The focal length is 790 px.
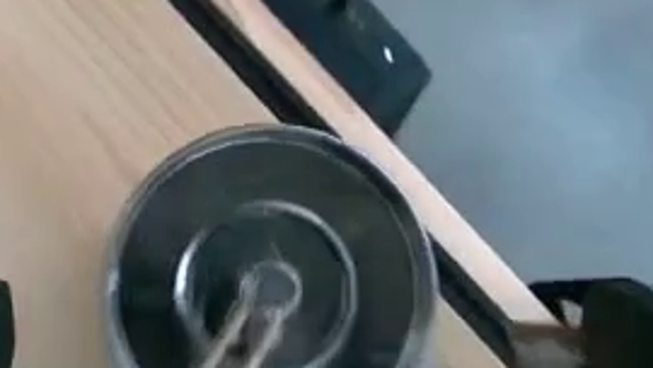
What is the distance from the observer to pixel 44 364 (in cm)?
24.5

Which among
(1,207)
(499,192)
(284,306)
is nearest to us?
(284,306)

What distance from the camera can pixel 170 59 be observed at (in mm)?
270

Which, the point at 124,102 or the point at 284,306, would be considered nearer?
the point at 284,306

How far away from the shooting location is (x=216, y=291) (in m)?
0.182

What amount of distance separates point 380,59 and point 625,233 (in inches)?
30.57

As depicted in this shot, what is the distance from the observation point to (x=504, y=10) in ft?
4.705

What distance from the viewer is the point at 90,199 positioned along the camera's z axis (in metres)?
0.257

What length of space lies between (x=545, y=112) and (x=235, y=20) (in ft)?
3.565

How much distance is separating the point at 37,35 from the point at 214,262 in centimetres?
12.9

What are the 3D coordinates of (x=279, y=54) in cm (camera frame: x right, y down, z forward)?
(-2.6, -6.9, 41.9)

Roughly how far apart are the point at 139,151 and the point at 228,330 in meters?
0.111

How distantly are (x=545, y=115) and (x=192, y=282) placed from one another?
1.309 metres

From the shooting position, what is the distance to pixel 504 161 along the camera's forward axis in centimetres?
138.3

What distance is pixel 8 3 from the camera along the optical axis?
0.858ft

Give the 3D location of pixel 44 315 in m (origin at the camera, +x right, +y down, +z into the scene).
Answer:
(-0.092, 0.043, 0.248)

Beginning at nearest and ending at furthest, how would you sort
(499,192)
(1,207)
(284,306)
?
1. (284,306)
2. (1,207)
3. (499,192)

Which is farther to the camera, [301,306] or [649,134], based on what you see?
[649,134]

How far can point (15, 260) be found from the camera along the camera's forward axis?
24.9 centimetres

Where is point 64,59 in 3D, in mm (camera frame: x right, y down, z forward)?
(-91, -43, 262)

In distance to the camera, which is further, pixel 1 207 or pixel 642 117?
pixel 642 117

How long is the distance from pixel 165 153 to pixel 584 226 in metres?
1.231

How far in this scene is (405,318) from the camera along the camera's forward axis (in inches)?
7.33
